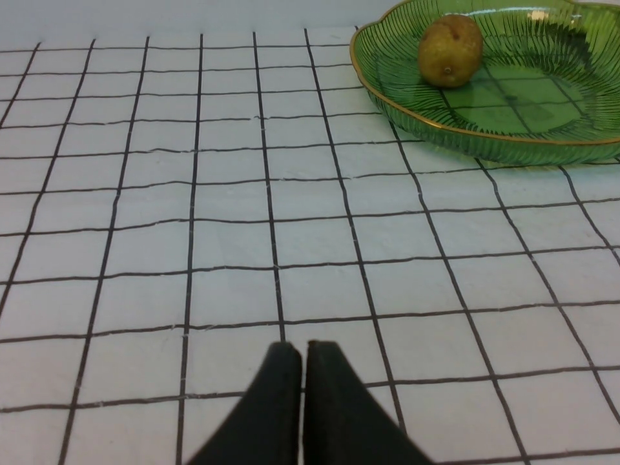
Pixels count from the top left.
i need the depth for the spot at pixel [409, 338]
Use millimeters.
About 286 millimeters from the camera.
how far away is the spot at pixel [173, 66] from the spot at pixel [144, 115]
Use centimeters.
They're about 8 centimeters apart.
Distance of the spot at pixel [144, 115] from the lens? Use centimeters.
Around 44 centimeters.
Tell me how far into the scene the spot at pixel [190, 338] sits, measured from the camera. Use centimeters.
Looks like 28 centimeters.
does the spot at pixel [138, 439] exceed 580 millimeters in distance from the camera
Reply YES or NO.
NO
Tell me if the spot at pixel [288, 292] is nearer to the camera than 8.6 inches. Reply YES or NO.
NO
